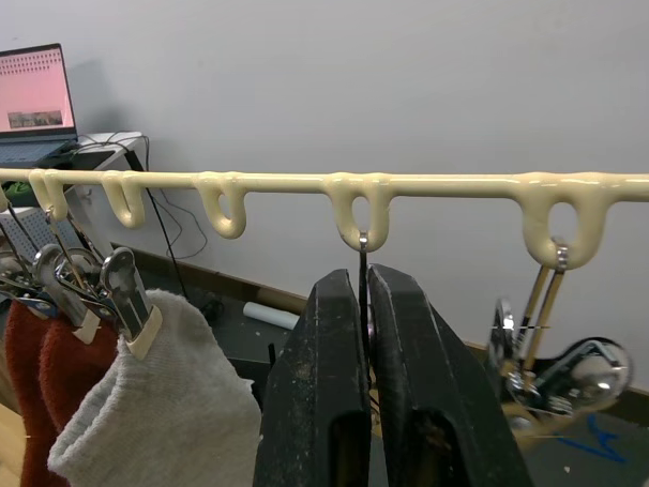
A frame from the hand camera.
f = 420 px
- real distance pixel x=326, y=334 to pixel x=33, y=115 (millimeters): 1280
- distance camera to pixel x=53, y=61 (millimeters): 1009
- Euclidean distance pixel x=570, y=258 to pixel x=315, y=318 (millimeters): 77
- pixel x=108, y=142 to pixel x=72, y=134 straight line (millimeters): 133
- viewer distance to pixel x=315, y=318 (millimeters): 76
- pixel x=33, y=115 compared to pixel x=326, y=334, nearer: pixel x=326, y=334
